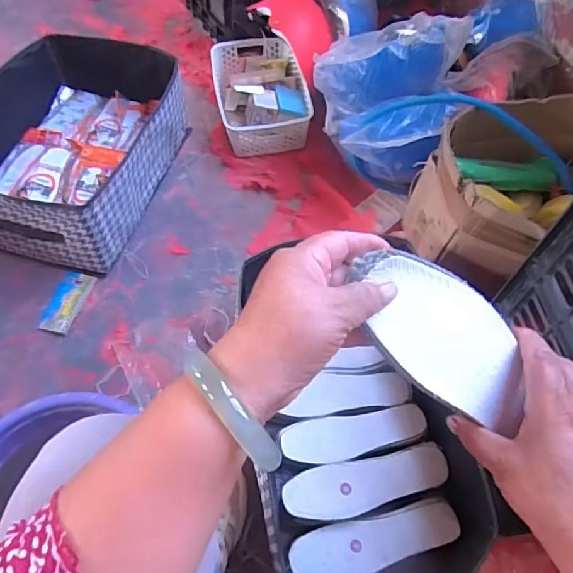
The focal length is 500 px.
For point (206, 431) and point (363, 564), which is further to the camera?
point (363, 564)

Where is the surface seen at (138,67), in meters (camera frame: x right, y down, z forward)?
(-0.314, -0.465, 1.056)

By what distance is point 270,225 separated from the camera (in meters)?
1.034

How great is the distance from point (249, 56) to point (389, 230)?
58.6 centimetres

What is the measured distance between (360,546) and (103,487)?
1.742 ft

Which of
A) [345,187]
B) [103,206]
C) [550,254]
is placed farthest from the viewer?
[345,187]

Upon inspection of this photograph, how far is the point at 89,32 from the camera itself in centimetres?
130.0

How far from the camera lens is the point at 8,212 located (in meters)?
0.846

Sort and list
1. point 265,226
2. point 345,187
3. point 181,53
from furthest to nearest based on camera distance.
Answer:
point 181,53 → point 345,187 → point 265,226

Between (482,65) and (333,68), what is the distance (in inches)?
12.13

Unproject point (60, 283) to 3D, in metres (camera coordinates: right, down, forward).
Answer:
(-0.427, -0.005, 0.940)

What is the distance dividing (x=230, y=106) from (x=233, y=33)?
0.215 meters

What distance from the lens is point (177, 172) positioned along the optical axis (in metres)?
1.081

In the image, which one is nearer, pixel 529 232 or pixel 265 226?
pixel 529 232

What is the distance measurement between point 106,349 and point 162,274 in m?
0.178

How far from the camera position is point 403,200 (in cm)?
106.5

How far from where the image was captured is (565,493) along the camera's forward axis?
0.895 feet

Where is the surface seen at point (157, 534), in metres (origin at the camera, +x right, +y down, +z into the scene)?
(-0.061, 0.116, 0.234)

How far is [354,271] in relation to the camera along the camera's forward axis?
0.999 feet

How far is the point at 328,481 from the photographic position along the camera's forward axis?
694 millimetres

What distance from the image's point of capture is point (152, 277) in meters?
0.943

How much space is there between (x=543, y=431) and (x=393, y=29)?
3.152 ft

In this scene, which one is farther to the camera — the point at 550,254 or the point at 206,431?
the point at 550,254
